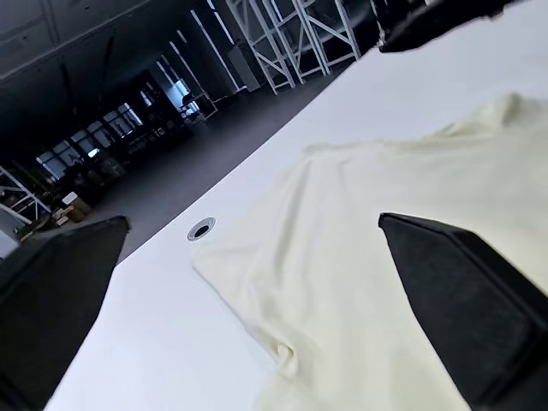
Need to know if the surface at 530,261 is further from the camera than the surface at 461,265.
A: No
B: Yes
B: Yes
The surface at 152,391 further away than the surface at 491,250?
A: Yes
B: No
A: Yes
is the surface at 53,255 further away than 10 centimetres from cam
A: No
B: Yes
A: No
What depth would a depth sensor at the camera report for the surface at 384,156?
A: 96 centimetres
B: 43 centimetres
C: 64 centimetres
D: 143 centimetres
B: 43 centimetres
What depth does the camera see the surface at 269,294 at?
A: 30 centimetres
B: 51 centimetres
A: 30 centimetres
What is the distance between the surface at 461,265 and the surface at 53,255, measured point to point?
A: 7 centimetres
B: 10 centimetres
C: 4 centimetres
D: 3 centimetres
B: 10 centimetres
